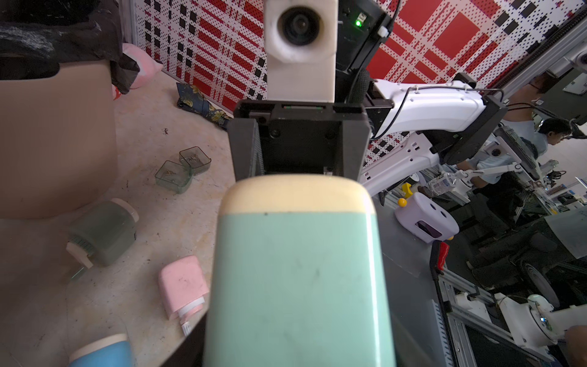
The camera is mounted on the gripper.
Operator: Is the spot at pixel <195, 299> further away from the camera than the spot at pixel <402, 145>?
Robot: no
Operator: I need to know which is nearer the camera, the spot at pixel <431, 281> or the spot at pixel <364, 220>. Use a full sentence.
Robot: Of the spot at pixel <431, 281> and the spot at pixel <364, 220>, the lower depth value goes to the spot at pixel <364, 220>.
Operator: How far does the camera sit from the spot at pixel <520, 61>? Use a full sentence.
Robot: The photo places the spot at pixel <520, 61> at a depth of 51.8 cm.
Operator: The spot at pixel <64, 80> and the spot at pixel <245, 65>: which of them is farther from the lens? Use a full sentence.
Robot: Comparing the spot at pixel <64, 80> with the spot at pixel <245, 65>, the object at greater depth is the spot at pixel <245, 65>.
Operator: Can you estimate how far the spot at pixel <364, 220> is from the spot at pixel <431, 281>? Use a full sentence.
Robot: The spot at pixel <431, 281> and the spot at pixel <364, 220> are 81.6 cm apart.
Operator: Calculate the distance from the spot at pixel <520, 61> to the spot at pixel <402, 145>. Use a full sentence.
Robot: The direct distance between the spot at pixel <520, 61> and the spot at pixel <402, 145> works out to 41.1 cm.
